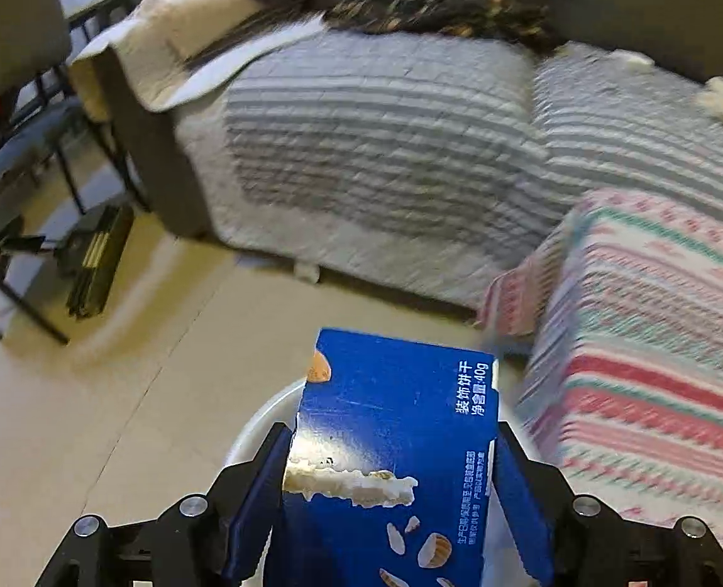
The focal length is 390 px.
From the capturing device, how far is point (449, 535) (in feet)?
0.279

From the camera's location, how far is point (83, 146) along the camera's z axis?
1.494 m

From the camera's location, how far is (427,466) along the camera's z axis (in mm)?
95

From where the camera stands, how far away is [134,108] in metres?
0.543

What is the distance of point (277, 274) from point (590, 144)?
0.575 m

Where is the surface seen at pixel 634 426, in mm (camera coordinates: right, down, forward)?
(160, 75, 177)

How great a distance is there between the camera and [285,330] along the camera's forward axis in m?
0.653

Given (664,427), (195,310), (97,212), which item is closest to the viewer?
(664,427)

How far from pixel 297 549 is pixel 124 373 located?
2.342 feet

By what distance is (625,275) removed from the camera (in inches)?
9.85

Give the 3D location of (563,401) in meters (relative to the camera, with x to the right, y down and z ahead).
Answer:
(0.126, 0.066, 0.212)

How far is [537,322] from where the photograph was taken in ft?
1.360

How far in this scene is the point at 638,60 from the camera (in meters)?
0.471

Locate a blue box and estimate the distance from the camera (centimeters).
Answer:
[387, 491], 9.2 centimeters

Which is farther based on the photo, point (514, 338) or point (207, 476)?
point (207, 476)

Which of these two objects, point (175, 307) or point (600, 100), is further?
point (175, 307)

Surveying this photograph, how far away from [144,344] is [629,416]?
767 millimetres

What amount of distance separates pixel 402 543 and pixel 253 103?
0.527m
